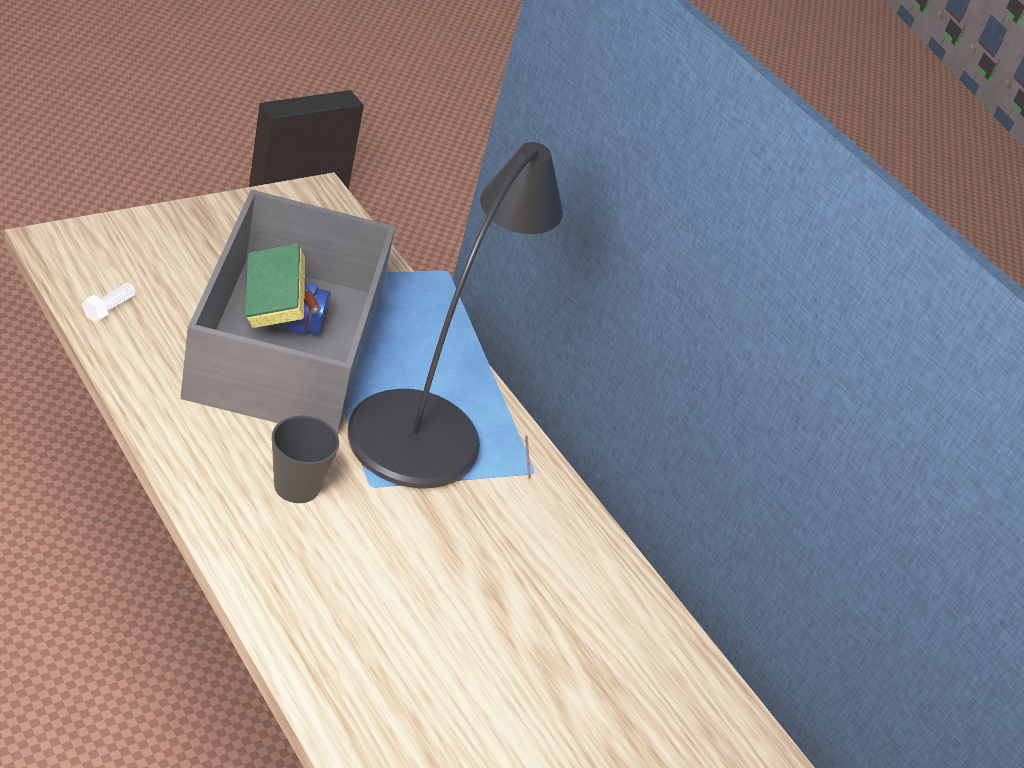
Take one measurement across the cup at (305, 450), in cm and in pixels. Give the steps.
Real span ≈ 10.2 cm
Opposite edges: (305, 416), (305, 502)
Apparent span = 502 - 416 = 86 px
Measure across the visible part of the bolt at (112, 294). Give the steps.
Real span ≈ 7.2 cm
Opposite edges: (86, 315), (128, 283)
Apparent span = √((128 - 86)² + (315 - 283)²) = 53 px
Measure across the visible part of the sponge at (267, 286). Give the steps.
Real span ≈ 7.7 cm
Opposite edges: (246, 286), (304, 286)
Apparent span = 304 - 246 = 58 px
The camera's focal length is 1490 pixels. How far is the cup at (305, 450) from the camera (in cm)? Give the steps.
Distance from the camera = focal length × real span / apparent span = 1490 × 10.2 / 86 = 176.7 cm
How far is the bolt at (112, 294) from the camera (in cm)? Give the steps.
Distance from the camera = focal length × real span / apparent span = 1490 × 7.2 / 53 = 202.4 cm
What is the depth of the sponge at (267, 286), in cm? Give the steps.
Distance from the camera = focal length × real span / apparent span = 1490 × 7.7 / 58 = 197.8 cm
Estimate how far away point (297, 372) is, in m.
1.799
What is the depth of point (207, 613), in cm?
264.4
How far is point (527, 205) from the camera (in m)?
1.901
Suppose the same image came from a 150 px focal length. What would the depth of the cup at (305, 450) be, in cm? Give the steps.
Distance from the camera = focal length × real span / apparent span = 150 × 10.2 / 86 = 17.8 cm
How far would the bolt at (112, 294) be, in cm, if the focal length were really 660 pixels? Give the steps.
Distance from the camera = focal length × real span / apparent span = 660 × 7.2 / 53 = 89.7 cm
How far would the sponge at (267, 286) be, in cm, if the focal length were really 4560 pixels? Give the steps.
Distance from the camera = focal length × real span / apparent span = 4560 × 7.7 / 58 = 605.4 cm
